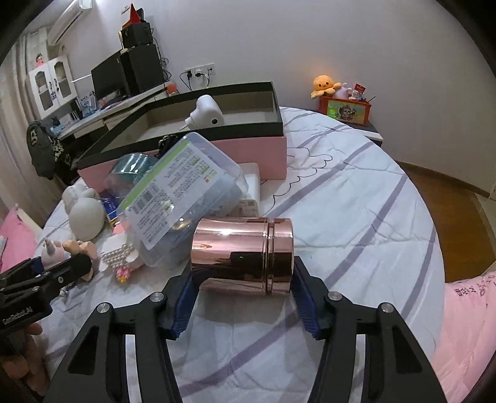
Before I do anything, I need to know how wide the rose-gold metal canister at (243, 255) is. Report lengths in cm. About 5.3 centimeters across.
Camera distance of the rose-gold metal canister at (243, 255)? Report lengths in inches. Maybe 3.7 inches.
